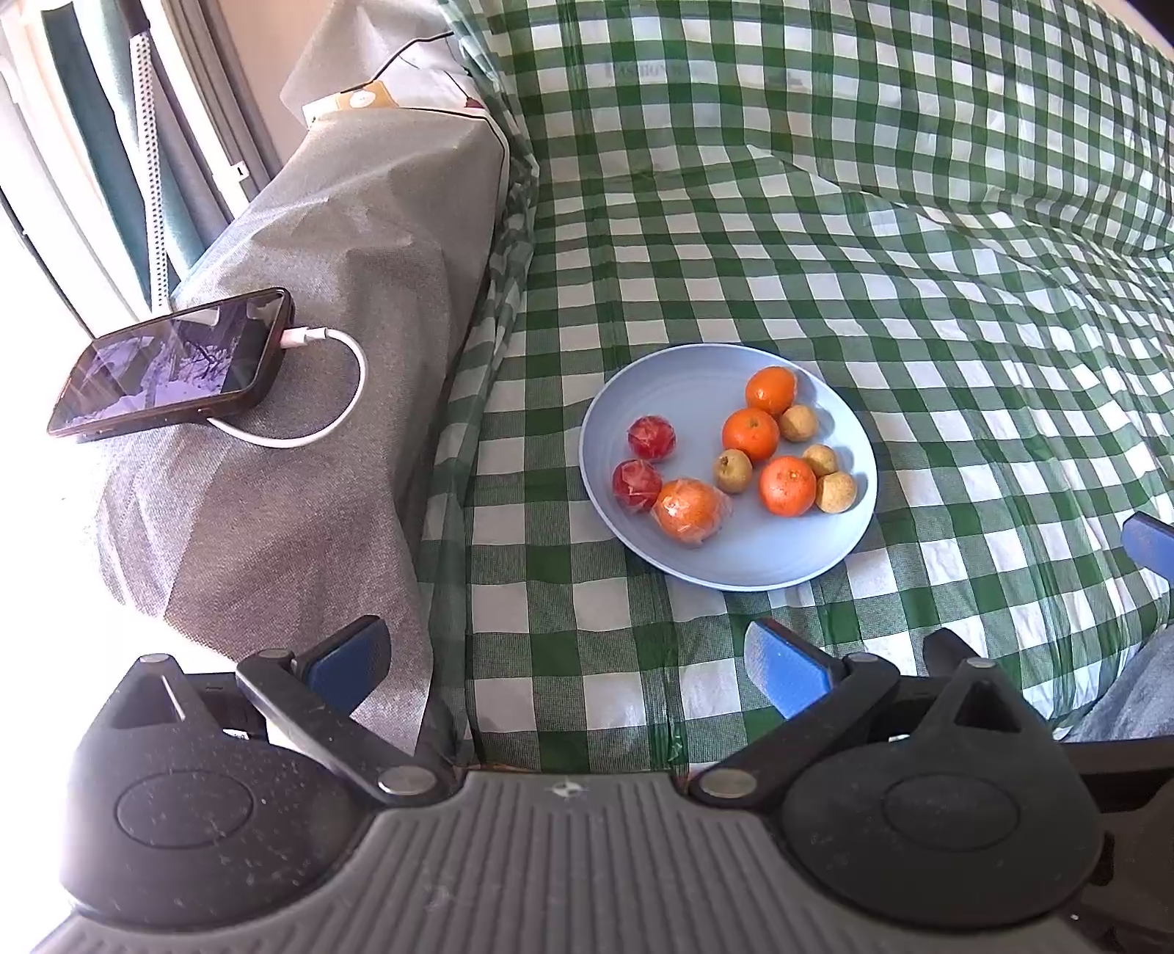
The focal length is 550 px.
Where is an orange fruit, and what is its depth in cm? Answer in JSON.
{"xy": [789, 478], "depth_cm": 31.1}
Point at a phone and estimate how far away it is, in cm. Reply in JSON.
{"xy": [202, 362], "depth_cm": 21.2}
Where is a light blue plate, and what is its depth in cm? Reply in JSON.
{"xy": [695, 385], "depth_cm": 38.3}
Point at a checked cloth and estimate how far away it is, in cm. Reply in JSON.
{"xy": [919, 200], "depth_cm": 52.8}
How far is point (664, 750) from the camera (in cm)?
26.6
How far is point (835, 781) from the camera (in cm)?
5.5
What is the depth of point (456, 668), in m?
0.279
